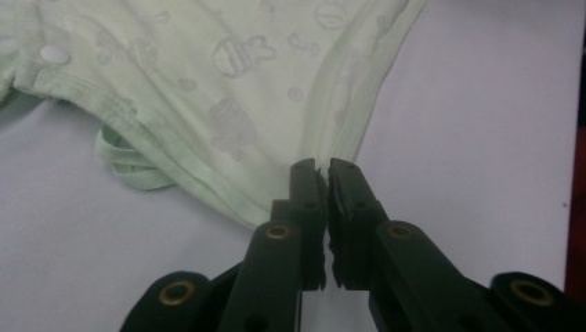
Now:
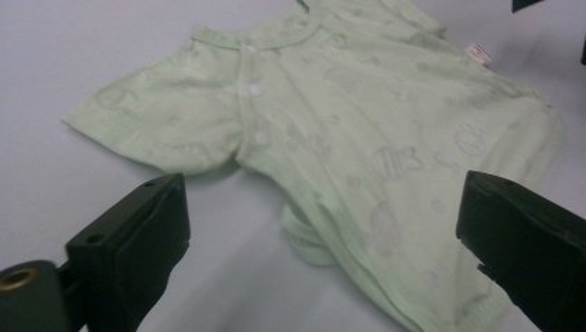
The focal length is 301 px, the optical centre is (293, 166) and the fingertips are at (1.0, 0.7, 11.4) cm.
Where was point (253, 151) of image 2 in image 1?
[42, 72]
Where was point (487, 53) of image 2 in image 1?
out of view
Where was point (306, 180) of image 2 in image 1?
[122, 96]
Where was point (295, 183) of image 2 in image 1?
[104, 102]
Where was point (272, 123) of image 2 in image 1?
[73, 34]
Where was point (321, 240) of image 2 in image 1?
[147, 160]
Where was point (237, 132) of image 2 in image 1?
[14, 51]
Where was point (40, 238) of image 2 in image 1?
out of view
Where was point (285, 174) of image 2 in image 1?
[91, 94]
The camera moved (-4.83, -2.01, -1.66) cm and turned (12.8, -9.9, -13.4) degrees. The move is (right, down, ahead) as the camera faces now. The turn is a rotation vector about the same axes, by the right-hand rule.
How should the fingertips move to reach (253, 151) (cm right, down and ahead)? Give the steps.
In image 1: (42, 72)
Lens distortion: small
With the camera's turn undone = (42, 72) rotated by (-12.8, 9.9, 13.4) degrees = (146, 107)
Disparity in x = 146 - 253 = -107 px
Pixels from centre = 146 - 293 = -147 px
Depth = (focal length × move right - pixels from centre × move ahead) / disparity = (301 × (-4.83) - (-147) × (-1.66)) / (-107) = (-1453.83 - 244.02) / (-107) = -1697.85 / (-107) = 15.9 cm
Right of the camera = (x - centre x) × depth / focal length = (253 - 293) × 15.9 / 301 = -2.1 cm
Down from the camera = (y - centre y) × depth / focal length = (151 - 166) × 15.9 / 301 = -0.8 cm
From the fingertips = (right, down, depth) - fingertips = (-2.1, -0.8, 15.9) - (1.0, 0.7, 11.4) = (-3.1, -1.5, 4.5) cm
Between the fingers? no
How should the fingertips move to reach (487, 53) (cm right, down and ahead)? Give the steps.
In image 1: out of view, so can't triangulate
Depth ≈ 26.9 cm
Right of the camera ≈ 17.5 cm
Down from the camera ≈ -10.2 cm
From the fingertips = (right, down, depth) - fingertips = (17.5, -10.2, 26.9) - (1.0, 0.7, 11.4) = (16.5, -10.9, 15.5) cm
Between the fingers? no
